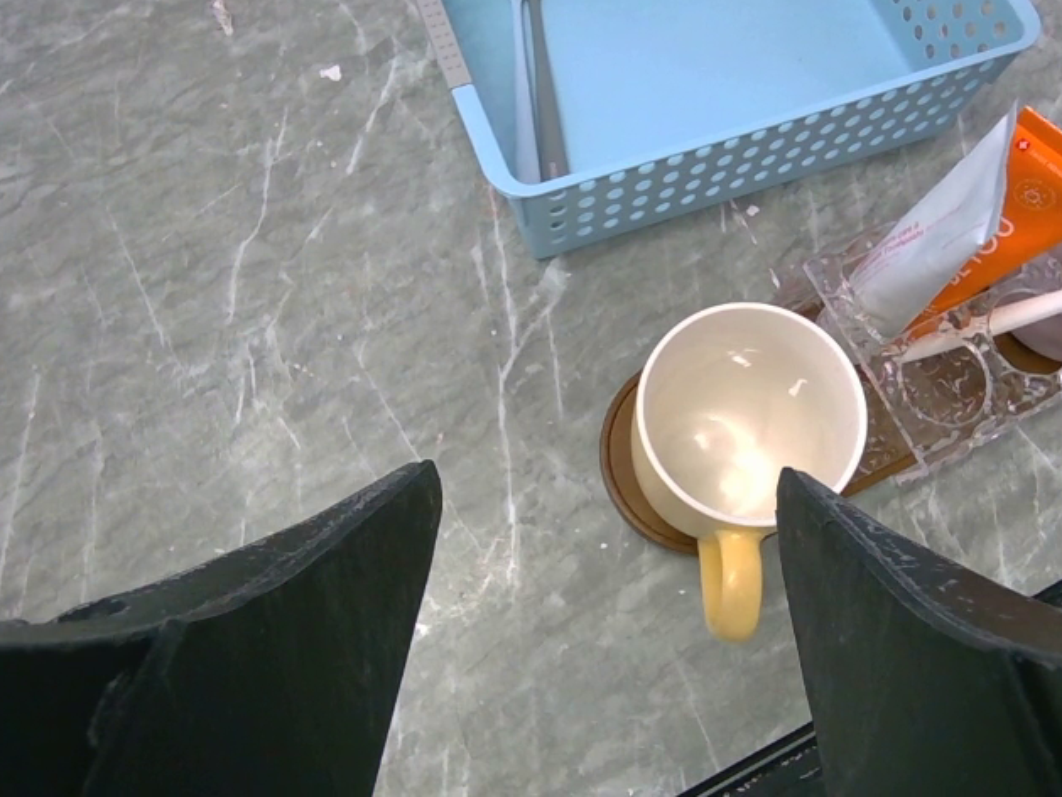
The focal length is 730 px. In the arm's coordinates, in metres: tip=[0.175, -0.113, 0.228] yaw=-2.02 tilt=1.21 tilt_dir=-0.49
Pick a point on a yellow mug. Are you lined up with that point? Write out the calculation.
Yellow mug: at (750, 409)
Spot straight below the gripper: (575, 573)
Error right in the image ≈ 0.074 m
Error up in the image ≈ 0.067 m
Image right, in the arm's axes = (cos(yaw), sin(yaw)) = (cos(-2.02), sin(-2.02)) = (-0.434, -0.901)
Image up, in the arm's axes = (-sin(yaw), cos(yaw)) = (0.901, -0.434)
Move = error right · image right + error up · image up = 0.074 · (-0.434, -0.901) + 0.067 · (0.901, -0.434) = (0.028, -0.096) m
New position = tip + move = (0.175, -0.113) + (0.028, -0.096) = (0.203, -0.209) m
Length of the move = √(0.028² + (-0.096)²) = 0.100 m
Lined up (within 0.02 m)? 0.100 ≥ 0.02, so no
